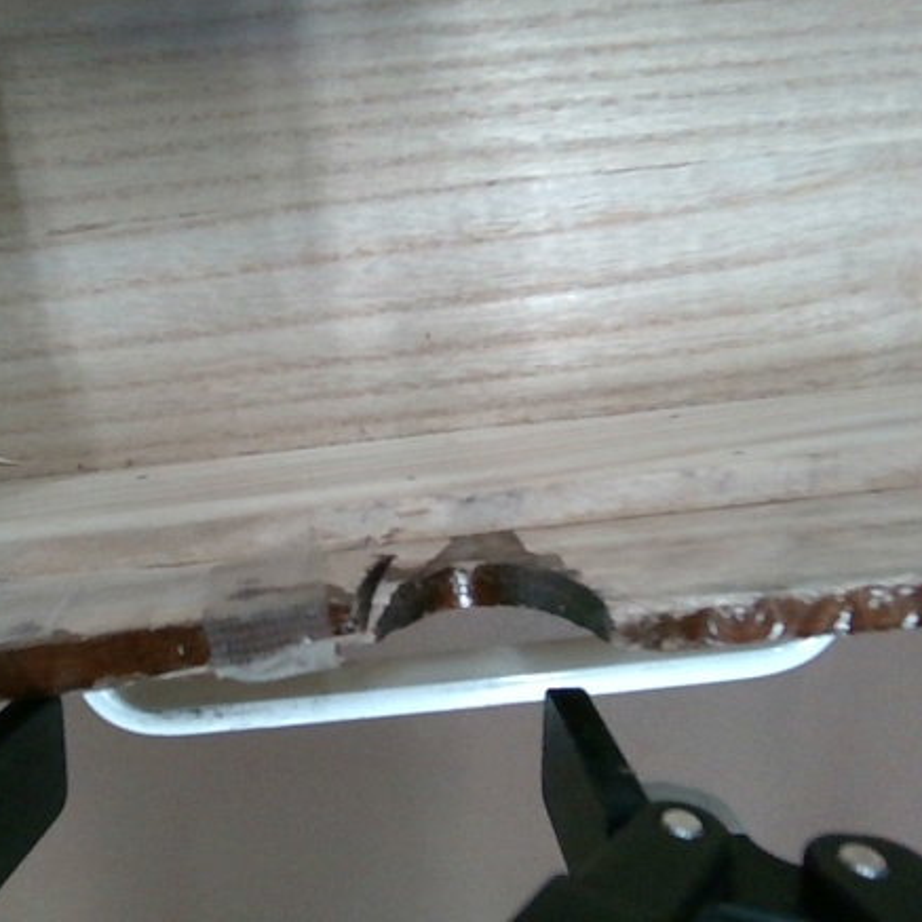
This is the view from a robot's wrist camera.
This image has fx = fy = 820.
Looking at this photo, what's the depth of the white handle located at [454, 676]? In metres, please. 0.180 m
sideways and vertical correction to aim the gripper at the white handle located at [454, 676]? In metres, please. Right by 0.032 m / up by 0.005 m
